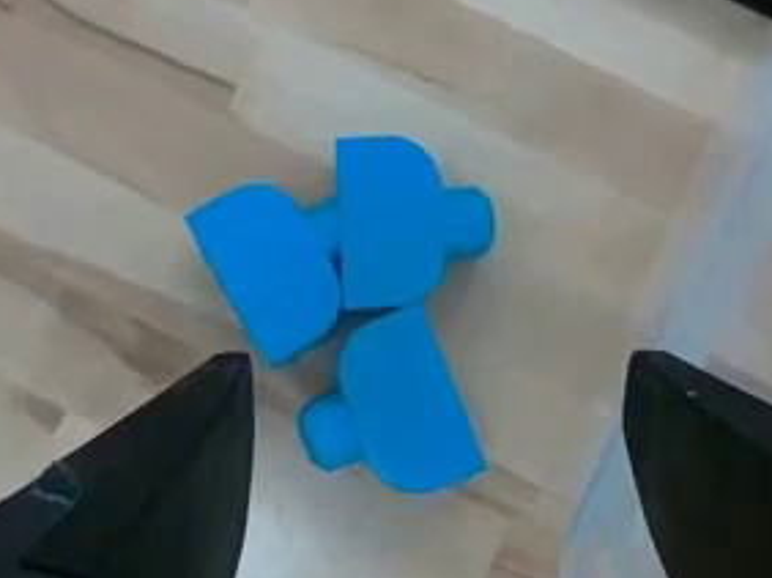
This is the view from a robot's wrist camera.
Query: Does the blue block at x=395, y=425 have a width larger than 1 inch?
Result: Yes.
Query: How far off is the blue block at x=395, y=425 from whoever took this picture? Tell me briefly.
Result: Looking through the camera, the blue block at x=395, y=425 is about 12.4 inches away.
